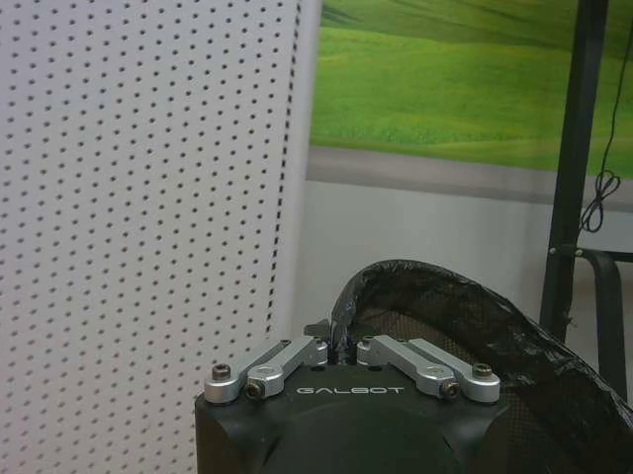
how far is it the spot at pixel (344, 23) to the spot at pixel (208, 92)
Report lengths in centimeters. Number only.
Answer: 66.8
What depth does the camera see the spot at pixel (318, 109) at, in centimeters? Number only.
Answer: 92.1
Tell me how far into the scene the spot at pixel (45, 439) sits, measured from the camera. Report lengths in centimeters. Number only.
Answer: 41.1
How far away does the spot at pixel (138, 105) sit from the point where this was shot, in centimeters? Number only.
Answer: 40.4
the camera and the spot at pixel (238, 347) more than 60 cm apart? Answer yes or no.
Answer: no
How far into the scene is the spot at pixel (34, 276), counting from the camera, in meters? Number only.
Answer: 0.403
